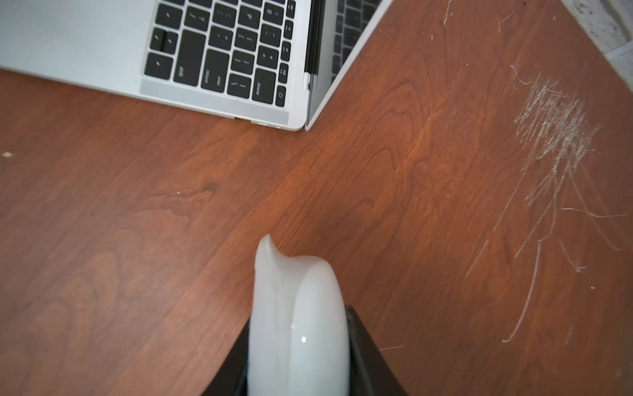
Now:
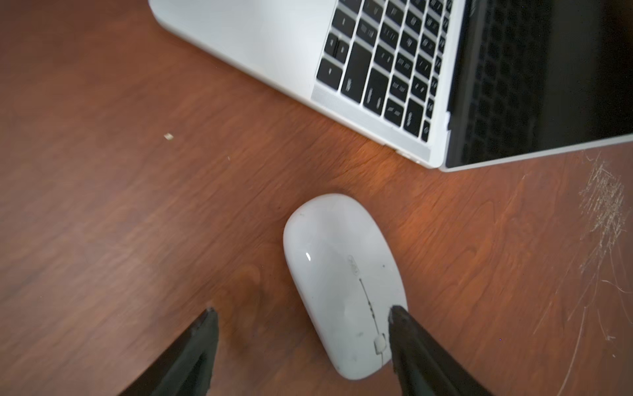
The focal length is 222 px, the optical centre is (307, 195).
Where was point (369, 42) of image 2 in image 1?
[201, 27]
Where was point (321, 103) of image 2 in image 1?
[152, 95]
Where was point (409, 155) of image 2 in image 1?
[265, 123]
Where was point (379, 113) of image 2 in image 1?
[221, 90]
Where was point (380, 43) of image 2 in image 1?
[214, 24]
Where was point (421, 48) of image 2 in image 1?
[266, 18]
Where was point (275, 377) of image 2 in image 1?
[139, 349]
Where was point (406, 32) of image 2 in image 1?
[244, 6]
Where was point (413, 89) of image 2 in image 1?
[260, 59]
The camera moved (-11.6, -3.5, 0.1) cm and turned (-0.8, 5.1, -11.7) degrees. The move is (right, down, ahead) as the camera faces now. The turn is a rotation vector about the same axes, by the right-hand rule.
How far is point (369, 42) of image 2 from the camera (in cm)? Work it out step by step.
In image 1: (201, 27)
Lens distortion: small, but non-square pixels can throw off triangulation
Estimated depth ≈ 16.6 cm
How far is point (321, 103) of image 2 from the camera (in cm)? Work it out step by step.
In image 1: (152, 95)
Lens distortion: small, but non-square pixels can throw off triangulation
Estimated depth ≈ 14.7 cm
